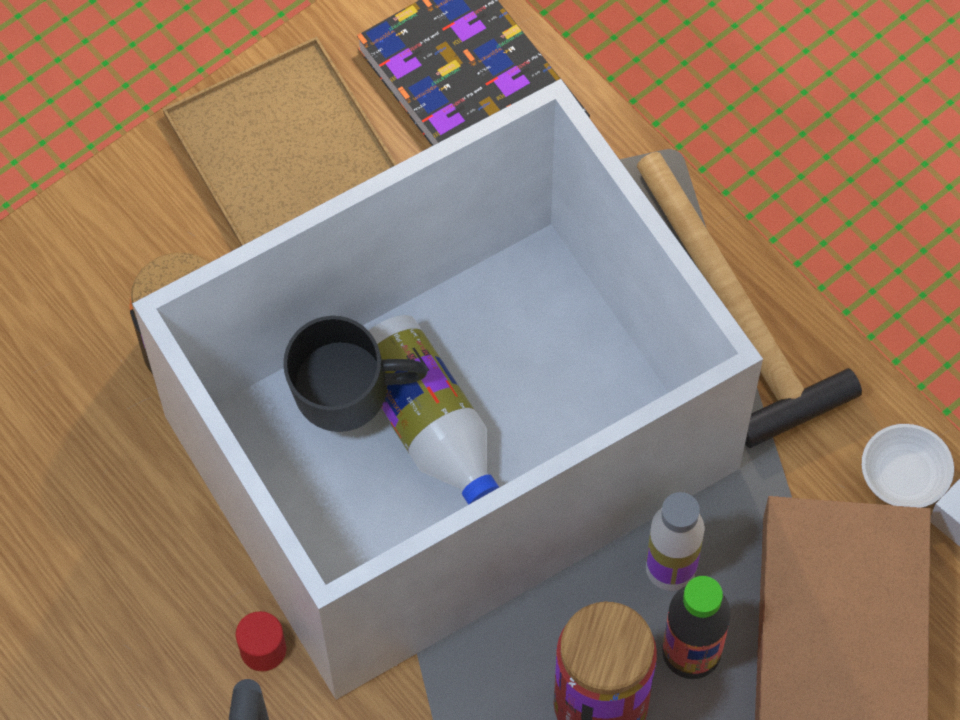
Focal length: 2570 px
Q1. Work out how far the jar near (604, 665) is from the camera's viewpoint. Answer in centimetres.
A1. ~198 cm.

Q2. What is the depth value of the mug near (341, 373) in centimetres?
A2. ~218 cm.

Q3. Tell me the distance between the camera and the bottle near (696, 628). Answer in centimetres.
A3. ~203 cm.

